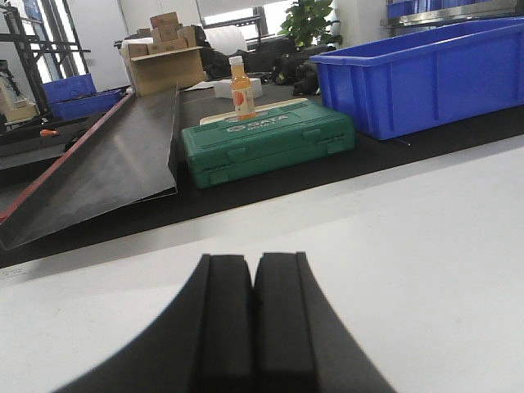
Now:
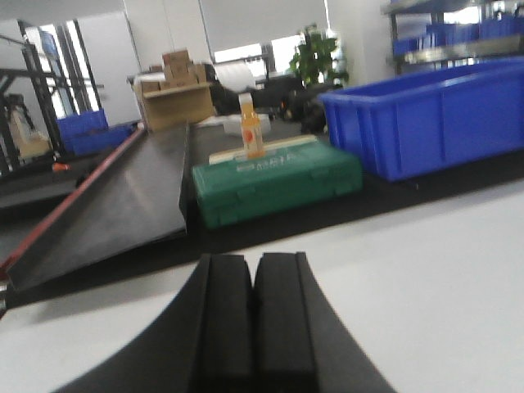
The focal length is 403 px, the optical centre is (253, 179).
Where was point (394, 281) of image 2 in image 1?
[384, 236]
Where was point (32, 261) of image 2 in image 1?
[21, 222]
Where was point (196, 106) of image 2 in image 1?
[186, 70]
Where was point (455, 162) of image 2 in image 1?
[448, 121]
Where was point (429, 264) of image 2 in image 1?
[419, 219]
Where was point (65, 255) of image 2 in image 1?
[54, 215]
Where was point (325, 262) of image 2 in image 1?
[316, 219]
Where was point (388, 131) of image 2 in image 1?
[381, 89]
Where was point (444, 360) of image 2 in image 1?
[432, 308]
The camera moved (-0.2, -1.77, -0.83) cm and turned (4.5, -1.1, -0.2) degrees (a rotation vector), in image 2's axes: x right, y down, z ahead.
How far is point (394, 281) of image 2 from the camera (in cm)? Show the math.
Match in image 1: (384, 236)
Lens distortion: small
With the camera's turn undone = (384, 236) rotated by (-4.5, 1.1, 0.2) degrees = (394, 270)
Disparity in y = 270 - 281 = -11 px
Pixels from centre = 270 - 179 = 91 px
Depth = (focal length * move down - pixels from centre * move ahead) / disparity = (403 * (-1.77) - 91 * (-0.83)) / (-11) = (-713.31 - (-75.53)) / (-11) = -637.78 / (-11) = 58.0 cm
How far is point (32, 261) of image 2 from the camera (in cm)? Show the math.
Match in image 1: (21, 222)
Lens distortion: small
With the camera's turn undone = (21, 222) rotated by (-4.5, 1.1, 0.2) degrees = (28, 253)
Disparity in y = 253 - 261 = -8 px, too small to triangulate
Estimated depth ≈ 76.5 cm
